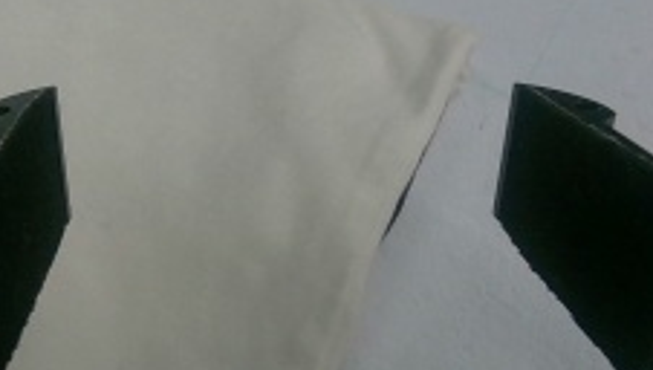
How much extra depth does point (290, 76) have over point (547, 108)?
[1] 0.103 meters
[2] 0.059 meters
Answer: [1] 0.103 meters
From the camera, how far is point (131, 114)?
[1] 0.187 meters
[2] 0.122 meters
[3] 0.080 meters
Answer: [1] 0.187 meters
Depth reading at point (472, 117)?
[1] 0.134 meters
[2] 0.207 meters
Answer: [2] 0.207 meters
